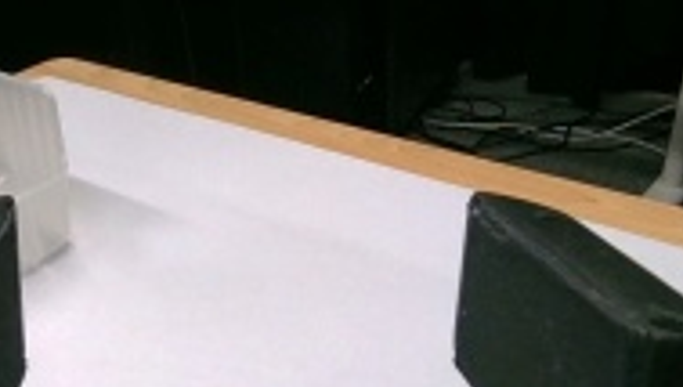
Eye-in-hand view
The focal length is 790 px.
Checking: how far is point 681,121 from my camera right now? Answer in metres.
approx. 1.703 metres
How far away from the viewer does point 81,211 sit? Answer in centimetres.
approx. 47.5 centimetres
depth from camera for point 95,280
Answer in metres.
approx. 0.414 metres
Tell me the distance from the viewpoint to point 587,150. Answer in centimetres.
approx. 201.9 centimetres
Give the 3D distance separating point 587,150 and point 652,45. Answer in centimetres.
approx. 34.8 centimetres
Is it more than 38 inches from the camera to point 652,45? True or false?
true
